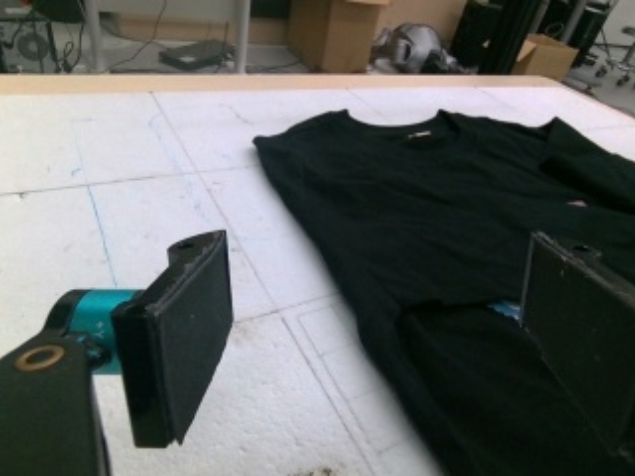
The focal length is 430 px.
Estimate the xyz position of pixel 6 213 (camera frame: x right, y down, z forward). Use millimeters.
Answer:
(-161, -13, 228)

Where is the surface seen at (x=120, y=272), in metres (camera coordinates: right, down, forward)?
(-0.094, 0.017, 0.209)

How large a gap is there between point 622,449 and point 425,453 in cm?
10.8

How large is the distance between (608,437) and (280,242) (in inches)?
7.51

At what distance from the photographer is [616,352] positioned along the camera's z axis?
7.0 cm

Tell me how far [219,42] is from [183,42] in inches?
7.93

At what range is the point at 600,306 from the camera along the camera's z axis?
74 mm

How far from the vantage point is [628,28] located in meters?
3.488

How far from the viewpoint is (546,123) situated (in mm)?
455

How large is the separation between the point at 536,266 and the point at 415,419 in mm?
101

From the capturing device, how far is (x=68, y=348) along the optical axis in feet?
0.210

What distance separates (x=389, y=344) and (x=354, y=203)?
0.110 metres

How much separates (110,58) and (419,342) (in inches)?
90.86

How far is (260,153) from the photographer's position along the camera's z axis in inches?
11.98

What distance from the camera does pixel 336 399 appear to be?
17.6cm

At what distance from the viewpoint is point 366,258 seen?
0.236 metres

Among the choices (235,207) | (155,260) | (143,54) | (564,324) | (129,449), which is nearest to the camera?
(564,324)

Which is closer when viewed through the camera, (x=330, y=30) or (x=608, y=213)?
(x=608, y=213)

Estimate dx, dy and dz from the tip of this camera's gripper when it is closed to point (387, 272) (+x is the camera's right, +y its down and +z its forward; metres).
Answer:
(0.023, 0.012, 0.117)

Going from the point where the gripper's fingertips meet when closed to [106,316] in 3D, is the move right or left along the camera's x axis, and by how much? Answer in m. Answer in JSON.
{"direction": "left", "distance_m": 0.052}

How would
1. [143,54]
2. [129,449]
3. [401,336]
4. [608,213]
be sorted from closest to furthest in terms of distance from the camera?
[129,449]
[401,336]
[608,213]
[143,54]

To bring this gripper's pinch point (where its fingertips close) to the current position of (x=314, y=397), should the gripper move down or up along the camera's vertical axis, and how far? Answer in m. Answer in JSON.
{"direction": "down", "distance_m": 0.059}

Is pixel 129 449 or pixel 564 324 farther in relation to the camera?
pixel 129 449

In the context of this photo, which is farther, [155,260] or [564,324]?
[155,260]

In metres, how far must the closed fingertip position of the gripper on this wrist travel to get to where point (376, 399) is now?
0.091

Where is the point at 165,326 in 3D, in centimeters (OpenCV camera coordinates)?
(-2.4, 1.4, 6.9)

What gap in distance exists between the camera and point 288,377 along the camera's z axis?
0.590 ft
